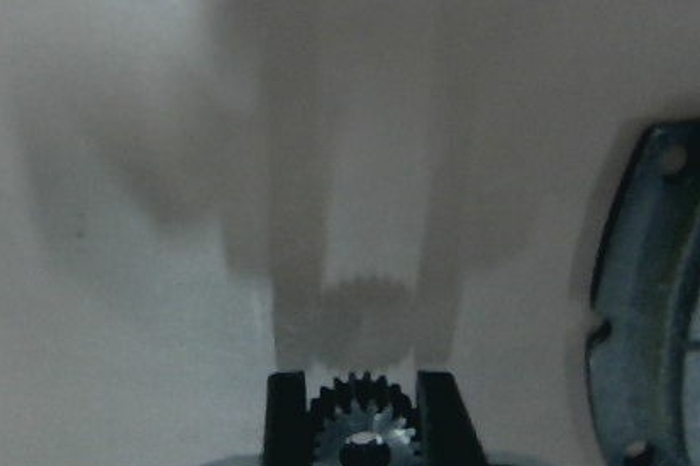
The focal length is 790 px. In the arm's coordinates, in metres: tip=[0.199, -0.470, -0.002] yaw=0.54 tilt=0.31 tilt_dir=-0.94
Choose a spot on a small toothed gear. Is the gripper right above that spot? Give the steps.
Small toothed gear: at (360, 456)
Where the gripper would land: (360, 420)
Offset right in the image ≈ -0.002 m
Offset up in the image ≈ 0.001 m
Image right, in the arm's axes = (cos(yaw), sin(yaw)) = (cos(0.54), sin(0.54)) = (0.858, 0.514)
Image up, in the arm's axes = (-sin(yaw), cos(yaw)) = (-0.514, 0.858)
Move = offset right * image right + offset up * image up = -0.002 * (0.858, 0.514) + 0.001 * (-0.514, 0.858) = (-0.002, 0.000) m
New position = tip + move = (0.199, -0.470) + (-0.002, 0.000) = (0.197, -0.470) m
Distance to move = sqrt((-0.002)^2 + 0.000^2) = 0.002 m
Lined up (within 0.02 m)? 0.002 < 0.02, so yes
